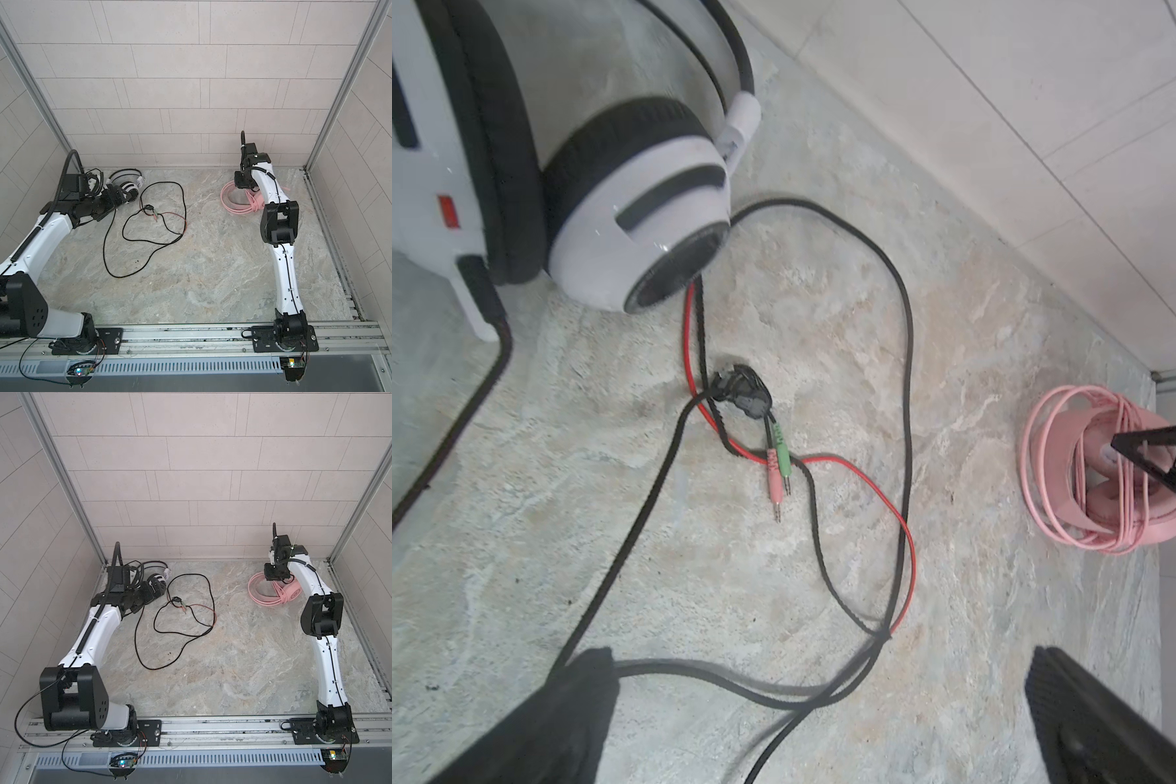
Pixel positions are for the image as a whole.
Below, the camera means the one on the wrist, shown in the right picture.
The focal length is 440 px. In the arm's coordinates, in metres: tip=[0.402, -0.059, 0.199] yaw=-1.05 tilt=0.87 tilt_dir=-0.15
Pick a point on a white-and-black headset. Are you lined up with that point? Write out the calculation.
White-and-black headset: at (649, 221)
Going straight down, the gripper lands at: (613, 568)
Gap right in the picture ≈ -0.017 m (measured parallel to the ground, though from here the point appears right of the landing spot)
Gap up in the picture ≈ 0.141 m
Picture right, in the arm's axes = (cos(yaw), sin(yaw)) = (cos(-1.05), sin(-1.05)) = (0.498, -0.867)
Picture up, in the arm's axes = (-sin(yaw), cos(yaw)) = (0.867, 0.498)
Move = gap right · picture right + gap up · picture up = -0.017 · (0.498, -0.867) + 0.141 · (0.867, 0.498) = (0.114, 0.085) m
Goal = tip + move = (0.402, -0.059) + (0.114, 0.085) = (0.516, 0.026) m
Length of the move = √(0.114² + 0.085²) = 0.142 m
Lined up (within 0.02 m)? 0.142 ≥ 0.02, so no
